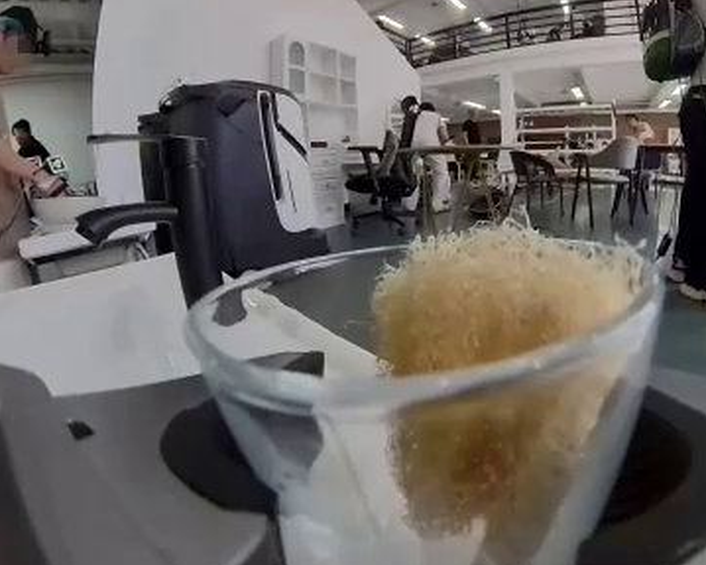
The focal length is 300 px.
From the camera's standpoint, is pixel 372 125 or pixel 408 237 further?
pixel 372 125

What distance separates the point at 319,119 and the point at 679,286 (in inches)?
128.57

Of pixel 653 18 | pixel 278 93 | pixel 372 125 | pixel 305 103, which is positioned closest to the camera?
pixel 653 18

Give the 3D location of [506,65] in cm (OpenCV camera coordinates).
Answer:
(275.8, -406.4, 410.9)

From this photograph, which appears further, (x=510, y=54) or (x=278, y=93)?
(x=510, y=54)

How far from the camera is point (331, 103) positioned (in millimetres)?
2865

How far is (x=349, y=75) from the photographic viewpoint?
9.690ft

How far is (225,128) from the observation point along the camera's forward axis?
1.298 metres

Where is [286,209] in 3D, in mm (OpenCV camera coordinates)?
(-374, -383, 1635)

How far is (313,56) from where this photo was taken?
256.1 cm

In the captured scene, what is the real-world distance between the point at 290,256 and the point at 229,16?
7.555 ft

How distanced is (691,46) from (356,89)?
3312mm

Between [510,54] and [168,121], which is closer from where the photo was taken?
[168,121]

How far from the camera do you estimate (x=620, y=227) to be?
1.765 meters

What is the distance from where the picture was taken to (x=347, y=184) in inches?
97.44

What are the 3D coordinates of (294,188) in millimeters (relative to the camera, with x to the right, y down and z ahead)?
(-345, -512, 1649)

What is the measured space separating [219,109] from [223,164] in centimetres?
26.0

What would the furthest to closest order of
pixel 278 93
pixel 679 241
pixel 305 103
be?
pixel 305 103, pixel 278 93, pixel 679 241

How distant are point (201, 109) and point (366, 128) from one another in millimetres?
2700

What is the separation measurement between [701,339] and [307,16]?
410.4 cm

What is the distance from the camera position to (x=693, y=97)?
0.500 meters

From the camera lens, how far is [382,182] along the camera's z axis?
2.350 m

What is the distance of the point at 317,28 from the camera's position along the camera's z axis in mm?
2658
